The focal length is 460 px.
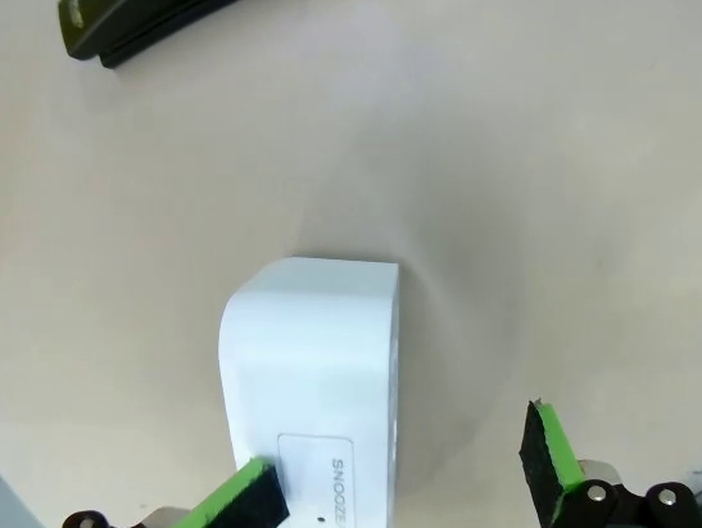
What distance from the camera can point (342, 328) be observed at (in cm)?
11.7

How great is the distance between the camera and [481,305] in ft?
0.60

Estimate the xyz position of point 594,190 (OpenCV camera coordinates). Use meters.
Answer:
(0.096, -0.030, 0.165)

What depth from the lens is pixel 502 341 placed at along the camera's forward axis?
185mm

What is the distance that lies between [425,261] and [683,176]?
117 millimetres

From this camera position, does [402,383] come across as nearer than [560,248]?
No

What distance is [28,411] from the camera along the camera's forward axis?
0.772 ft

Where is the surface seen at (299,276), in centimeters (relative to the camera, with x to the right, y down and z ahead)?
(-1.6, 0.4, 14.6)

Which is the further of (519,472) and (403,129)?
(519,472)

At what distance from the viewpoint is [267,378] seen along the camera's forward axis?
11.9 centimetres

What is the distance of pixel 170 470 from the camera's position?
0.23 metres

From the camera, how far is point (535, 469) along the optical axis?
12.0 centimetres

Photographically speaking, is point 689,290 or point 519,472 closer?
point 689,290

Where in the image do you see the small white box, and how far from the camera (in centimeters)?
(315, 380), 11.7 centimeters

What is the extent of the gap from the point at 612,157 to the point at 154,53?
193 mm

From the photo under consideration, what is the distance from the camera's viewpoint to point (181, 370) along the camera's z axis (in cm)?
20.9

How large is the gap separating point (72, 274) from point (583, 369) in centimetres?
24.7

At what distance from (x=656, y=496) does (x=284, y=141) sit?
16.9cm
